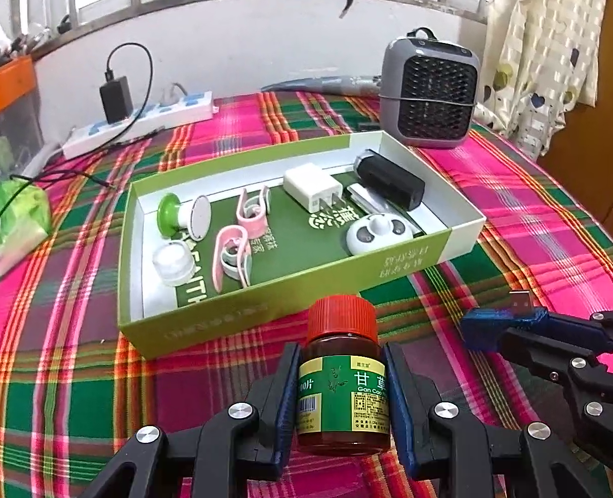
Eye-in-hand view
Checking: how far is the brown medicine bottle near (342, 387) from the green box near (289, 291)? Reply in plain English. It's about 3.2 in.
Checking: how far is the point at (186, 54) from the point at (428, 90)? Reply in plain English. It's about 19.0 in.
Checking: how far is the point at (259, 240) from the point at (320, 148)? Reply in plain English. It's about 4.4 in.
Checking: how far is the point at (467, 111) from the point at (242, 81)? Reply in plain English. It's about 18.3 in.
